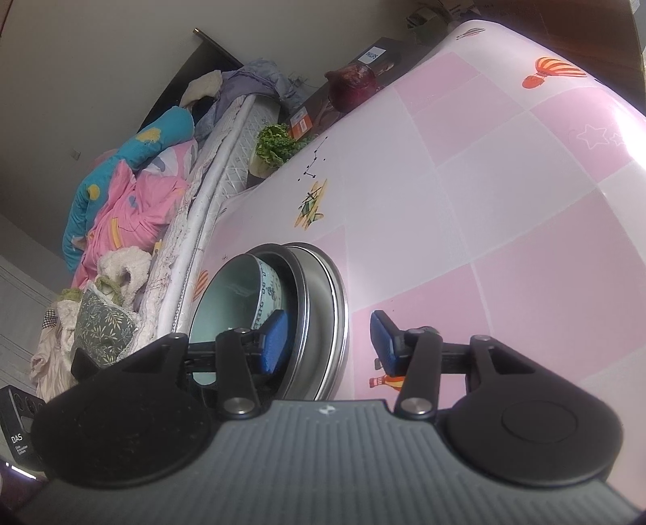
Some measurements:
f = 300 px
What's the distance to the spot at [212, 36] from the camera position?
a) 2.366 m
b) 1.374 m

b

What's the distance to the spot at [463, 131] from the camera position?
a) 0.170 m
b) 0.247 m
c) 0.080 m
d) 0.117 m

b

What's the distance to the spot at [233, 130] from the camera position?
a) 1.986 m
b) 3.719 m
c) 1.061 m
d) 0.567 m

c

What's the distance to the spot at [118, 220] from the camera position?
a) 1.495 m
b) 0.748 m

b

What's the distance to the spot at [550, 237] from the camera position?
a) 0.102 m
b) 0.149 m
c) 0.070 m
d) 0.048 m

b

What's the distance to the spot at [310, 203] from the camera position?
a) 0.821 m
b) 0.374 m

b

